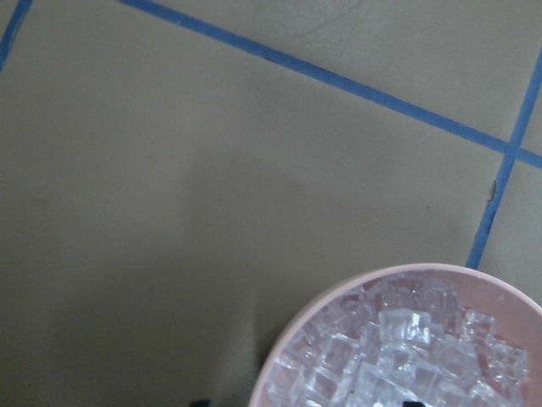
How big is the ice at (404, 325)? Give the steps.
Real size: about 2.9 cm
Edges: (381, 325), (429, 327)
Size in pixels = sqrt((429 - 381)^2 + (327 - 325)^2) = 48 px
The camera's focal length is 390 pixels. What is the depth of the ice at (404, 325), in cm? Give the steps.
Distance from the camera = focal length * real size / size in pixels = 390 * 2.9 / 48 = 23.6 cm
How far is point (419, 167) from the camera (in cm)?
32.0
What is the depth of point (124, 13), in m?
0.308
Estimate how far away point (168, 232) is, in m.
0.306
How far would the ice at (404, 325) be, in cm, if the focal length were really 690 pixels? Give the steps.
Distance from the camera = focal length * real size / size in pixels = 690 * 2.9 / 48 = 41.7 cm
